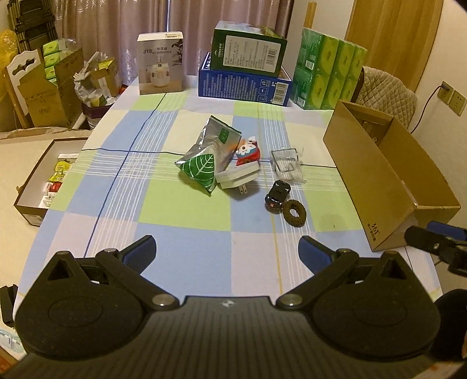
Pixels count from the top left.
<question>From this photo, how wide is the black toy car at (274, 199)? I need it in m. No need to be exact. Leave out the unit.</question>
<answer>0.03</answer>
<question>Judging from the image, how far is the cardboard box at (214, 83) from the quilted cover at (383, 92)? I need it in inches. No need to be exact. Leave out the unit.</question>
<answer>29</answer>
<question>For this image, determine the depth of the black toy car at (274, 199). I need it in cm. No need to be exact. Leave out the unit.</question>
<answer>37</answer>
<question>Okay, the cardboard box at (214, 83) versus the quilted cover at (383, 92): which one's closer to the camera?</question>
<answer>cardboard box</answer>
